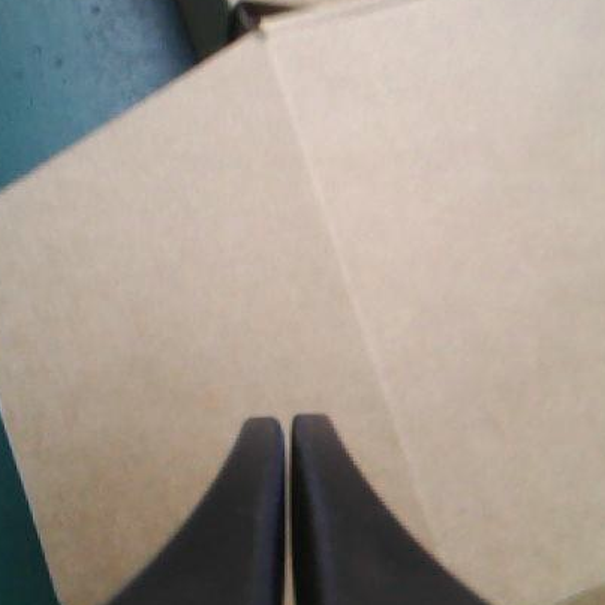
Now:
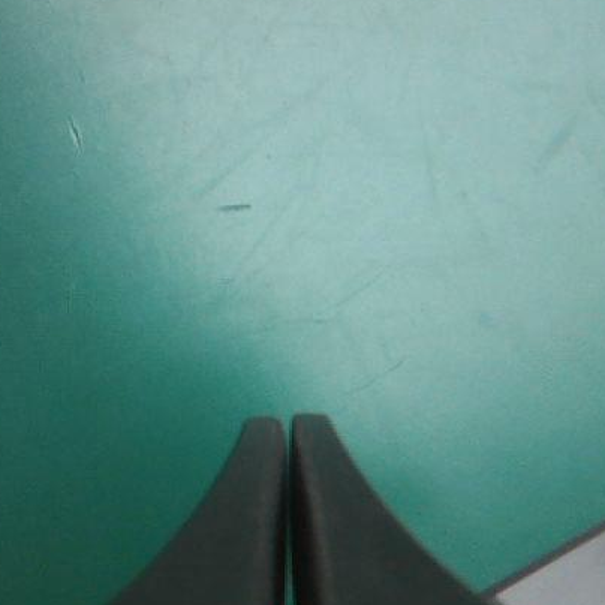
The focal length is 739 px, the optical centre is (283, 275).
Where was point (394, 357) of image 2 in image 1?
hidden
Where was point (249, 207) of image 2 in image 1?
hidden
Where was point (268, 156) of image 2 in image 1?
hidden
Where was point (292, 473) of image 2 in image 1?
on the gripper
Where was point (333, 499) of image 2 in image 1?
on the gripper
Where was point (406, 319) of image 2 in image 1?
hidden
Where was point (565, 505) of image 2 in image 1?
out of view
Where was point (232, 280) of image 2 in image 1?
hidden
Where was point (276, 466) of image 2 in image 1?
on the gripper
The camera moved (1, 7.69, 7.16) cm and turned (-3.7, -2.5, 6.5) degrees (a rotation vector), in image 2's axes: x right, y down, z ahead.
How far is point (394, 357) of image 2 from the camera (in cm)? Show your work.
Same point in image 1: hidden, so can't triangulate
Depth ≈ 21.1 cm
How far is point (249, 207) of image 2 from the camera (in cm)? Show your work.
Same point in image 1: hidden, so can't triangulate
Depth ≈ 21.2 cm
